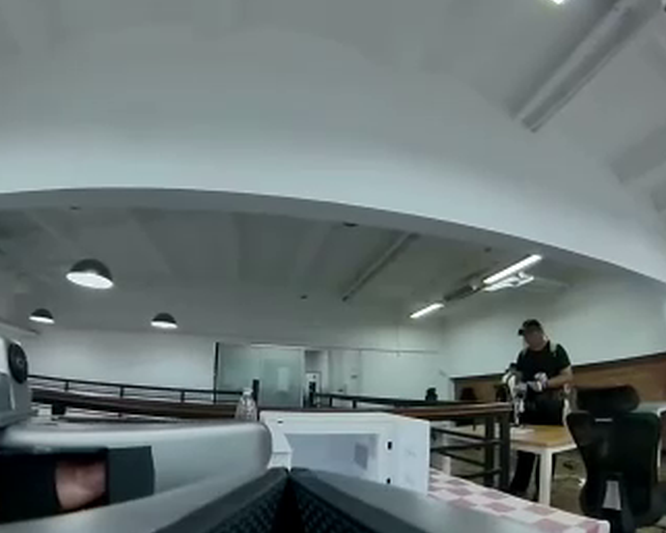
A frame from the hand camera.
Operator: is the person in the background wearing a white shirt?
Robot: no, the shirt is black
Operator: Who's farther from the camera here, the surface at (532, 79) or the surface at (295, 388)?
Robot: the surface at (295, 388)
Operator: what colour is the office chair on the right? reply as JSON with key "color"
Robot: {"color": "black"}
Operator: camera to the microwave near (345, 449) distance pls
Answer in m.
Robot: 0.96 m
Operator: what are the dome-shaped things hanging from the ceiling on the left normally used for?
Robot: They're pendant lamps, used to light the room.
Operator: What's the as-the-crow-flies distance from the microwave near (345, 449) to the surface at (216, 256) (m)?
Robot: 4.03 m
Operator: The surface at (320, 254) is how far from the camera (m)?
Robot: 4.67 m
